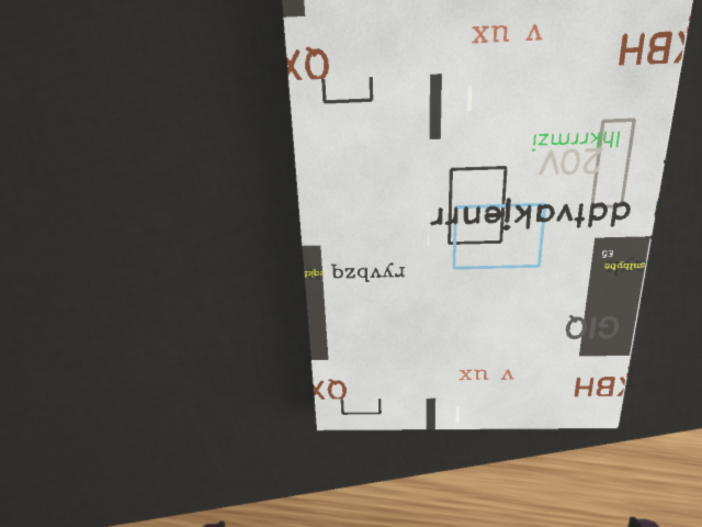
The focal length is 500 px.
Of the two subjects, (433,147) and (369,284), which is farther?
(369,284)

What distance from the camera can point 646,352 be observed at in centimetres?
23.6

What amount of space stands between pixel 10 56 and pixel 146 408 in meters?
0.17

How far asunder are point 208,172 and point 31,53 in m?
0.08

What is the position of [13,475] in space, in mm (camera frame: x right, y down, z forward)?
(-187, 118, 279)

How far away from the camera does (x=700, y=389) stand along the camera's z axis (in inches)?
9.51

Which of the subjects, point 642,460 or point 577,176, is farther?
point 642,460

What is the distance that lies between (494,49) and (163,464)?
0.26 metres

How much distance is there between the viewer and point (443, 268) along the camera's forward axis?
21.1 cm

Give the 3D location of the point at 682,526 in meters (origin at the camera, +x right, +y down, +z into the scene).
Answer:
(0.180, 0.142, 0.273)

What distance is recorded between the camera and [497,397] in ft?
0.76

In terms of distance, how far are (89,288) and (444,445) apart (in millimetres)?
191

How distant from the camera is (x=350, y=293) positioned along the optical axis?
0.712ft

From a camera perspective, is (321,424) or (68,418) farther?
(68,418)

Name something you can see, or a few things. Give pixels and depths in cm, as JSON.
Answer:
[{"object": "book", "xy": [477, 203], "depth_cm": 20.1}]

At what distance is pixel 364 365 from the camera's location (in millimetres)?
229

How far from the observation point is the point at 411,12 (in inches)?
7.00

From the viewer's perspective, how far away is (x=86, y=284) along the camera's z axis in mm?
236
